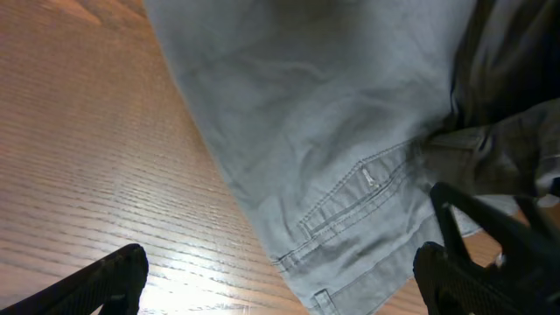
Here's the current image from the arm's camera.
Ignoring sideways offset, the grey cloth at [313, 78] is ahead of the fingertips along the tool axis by 168 mm.
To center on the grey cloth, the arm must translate right.
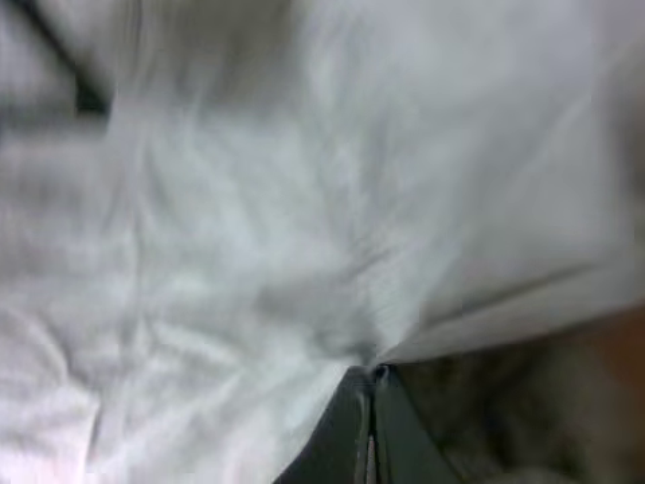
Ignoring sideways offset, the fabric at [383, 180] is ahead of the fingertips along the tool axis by 148 mm.
